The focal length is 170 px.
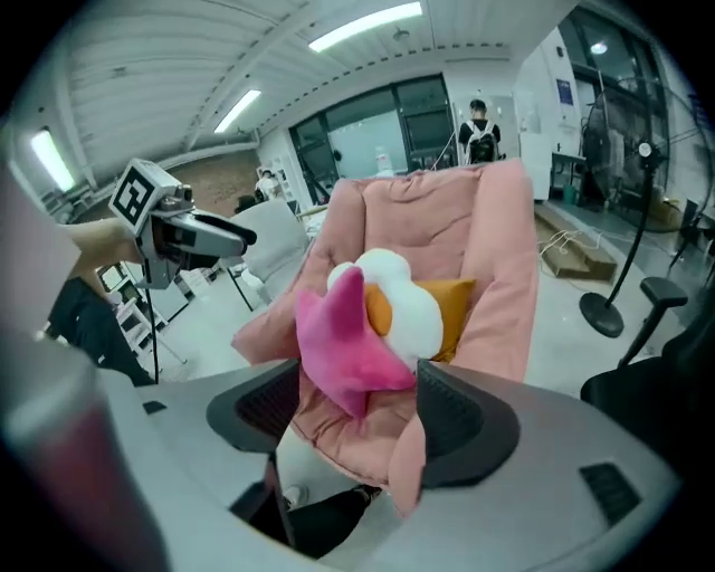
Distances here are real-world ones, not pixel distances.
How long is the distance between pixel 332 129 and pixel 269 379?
14.952ft

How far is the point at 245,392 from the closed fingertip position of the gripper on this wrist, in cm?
6.7

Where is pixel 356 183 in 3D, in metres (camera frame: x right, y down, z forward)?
(0.000, -0.375, 0.575)

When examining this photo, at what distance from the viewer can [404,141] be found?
265.0 centimetres

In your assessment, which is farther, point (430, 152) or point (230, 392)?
point (430, 152)

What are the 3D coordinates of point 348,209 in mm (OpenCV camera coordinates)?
(-31, -262, 562)

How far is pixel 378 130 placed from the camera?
8.847 feet

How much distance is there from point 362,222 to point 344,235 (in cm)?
7.6

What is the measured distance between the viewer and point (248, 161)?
334.6 cm

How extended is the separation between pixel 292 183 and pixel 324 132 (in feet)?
4.745

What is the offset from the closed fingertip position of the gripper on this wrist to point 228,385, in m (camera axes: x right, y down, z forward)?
(-0.045, -0.012, -0.054)

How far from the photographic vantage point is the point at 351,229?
0.565m

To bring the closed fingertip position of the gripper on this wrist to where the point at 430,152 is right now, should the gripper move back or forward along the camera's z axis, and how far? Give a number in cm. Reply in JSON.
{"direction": "forward", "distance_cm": 248.5}

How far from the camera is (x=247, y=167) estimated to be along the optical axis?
3.369 m

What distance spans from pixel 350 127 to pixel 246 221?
3513 mm

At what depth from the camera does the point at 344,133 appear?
9.690 ft

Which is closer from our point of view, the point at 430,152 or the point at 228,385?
the point at 228,385

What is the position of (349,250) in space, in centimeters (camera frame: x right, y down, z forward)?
(-2.7, -11.5, 57.3)

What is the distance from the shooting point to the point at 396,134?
8.674 feet

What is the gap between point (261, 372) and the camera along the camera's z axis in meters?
0.070

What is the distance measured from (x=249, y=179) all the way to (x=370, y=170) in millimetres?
3065

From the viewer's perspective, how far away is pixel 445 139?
231.2 centimetres

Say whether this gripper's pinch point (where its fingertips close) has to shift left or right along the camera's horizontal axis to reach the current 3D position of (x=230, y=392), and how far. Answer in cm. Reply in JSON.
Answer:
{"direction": "left", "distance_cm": 4.1}

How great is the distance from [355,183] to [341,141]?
378.9 centimetres
